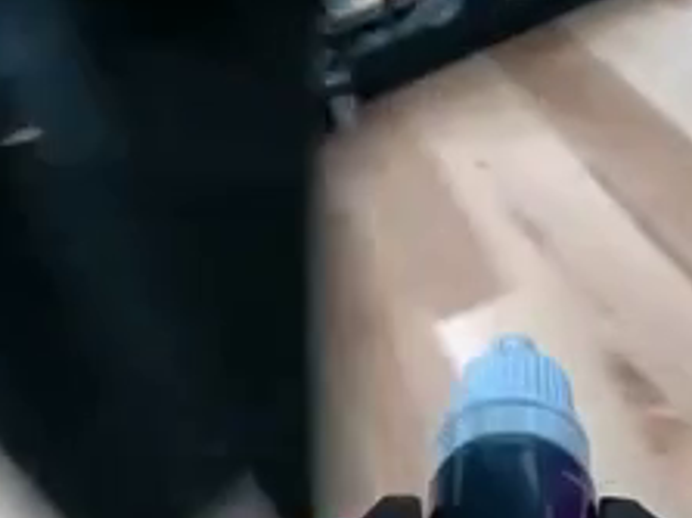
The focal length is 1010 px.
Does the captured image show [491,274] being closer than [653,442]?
No

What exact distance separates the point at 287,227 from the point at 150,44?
22 mm

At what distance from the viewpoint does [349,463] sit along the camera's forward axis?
34.8 centimetres

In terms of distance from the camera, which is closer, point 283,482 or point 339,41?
point 283,482

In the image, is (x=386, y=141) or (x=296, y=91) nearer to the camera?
(x=296, y=91)

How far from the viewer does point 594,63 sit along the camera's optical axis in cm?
50.8

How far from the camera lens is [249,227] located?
0.332ft

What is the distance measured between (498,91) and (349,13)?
0.429 ft

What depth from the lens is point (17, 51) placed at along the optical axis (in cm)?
9.8

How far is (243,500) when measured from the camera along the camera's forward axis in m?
0.093

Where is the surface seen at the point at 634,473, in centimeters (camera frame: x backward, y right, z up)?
(-29.7, 8.8, -6.5)

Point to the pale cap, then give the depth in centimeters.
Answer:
[513, 392], 11.2 centimeters

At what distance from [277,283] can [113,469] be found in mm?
35

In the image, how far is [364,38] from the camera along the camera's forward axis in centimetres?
57.7

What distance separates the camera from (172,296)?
0.094 m

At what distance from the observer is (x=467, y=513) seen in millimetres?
98

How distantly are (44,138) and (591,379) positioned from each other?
0.266 metres

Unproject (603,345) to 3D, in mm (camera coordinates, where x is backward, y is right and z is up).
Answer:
(-346, 91, -30)
